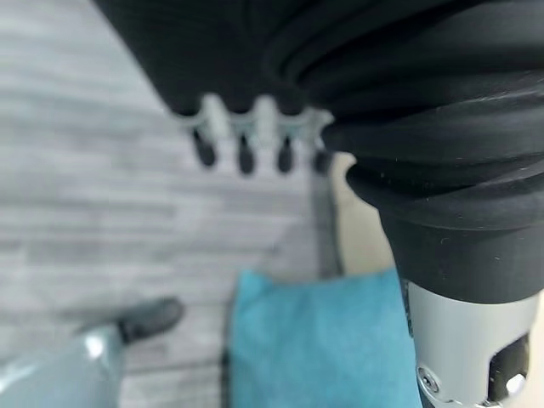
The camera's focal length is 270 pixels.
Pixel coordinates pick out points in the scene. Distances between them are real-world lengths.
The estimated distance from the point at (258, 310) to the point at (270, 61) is 0.558 metres.
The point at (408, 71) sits 0.055 metres from the camera.
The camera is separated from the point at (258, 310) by 0.574 metres.
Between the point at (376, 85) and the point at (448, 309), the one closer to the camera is the point at (376, 85).
